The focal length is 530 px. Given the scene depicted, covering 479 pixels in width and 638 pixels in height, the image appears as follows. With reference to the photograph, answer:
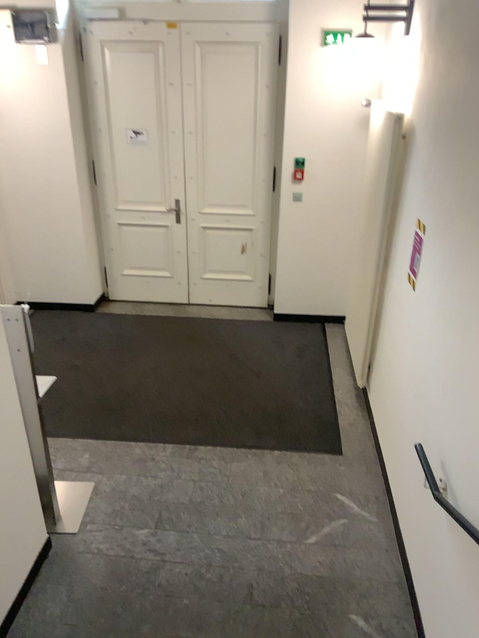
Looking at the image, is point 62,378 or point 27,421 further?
point 62,378

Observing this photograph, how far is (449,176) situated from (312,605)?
219 cm

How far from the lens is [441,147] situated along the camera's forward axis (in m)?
2.58

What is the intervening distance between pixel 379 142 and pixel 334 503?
2.57 metres

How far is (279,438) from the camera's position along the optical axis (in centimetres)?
381

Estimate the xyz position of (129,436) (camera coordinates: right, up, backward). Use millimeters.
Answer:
(-785, -897, -3812)

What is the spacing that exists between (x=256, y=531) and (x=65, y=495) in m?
1.16

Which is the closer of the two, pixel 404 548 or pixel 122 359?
pixel 404 548

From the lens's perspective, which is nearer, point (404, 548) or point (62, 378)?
point (404, 548)

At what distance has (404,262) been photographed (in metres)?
3.30

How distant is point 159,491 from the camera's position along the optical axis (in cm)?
333

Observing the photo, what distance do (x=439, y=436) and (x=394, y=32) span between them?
8.46ft

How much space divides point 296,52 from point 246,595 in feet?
13.6

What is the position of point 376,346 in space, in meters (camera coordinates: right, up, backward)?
(1.03, -0.26, -3.93)

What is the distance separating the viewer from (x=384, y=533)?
3053 mm

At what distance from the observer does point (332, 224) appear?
16.2 ft

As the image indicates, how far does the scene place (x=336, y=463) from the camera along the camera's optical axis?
141 inches

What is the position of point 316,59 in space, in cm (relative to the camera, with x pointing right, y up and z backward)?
(66, 213, -445)

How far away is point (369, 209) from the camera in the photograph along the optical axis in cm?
424

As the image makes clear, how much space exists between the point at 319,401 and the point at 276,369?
1.91 ft

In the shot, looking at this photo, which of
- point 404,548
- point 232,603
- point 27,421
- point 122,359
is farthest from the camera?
point 122,359

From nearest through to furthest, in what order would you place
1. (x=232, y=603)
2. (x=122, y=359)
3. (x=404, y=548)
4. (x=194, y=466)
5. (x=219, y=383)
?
(x=232, y=603) → (x=404, y=548) → (x=194, y=466) → (x=219, y=383) → (x=122, y=359)

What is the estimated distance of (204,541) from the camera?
298 cm
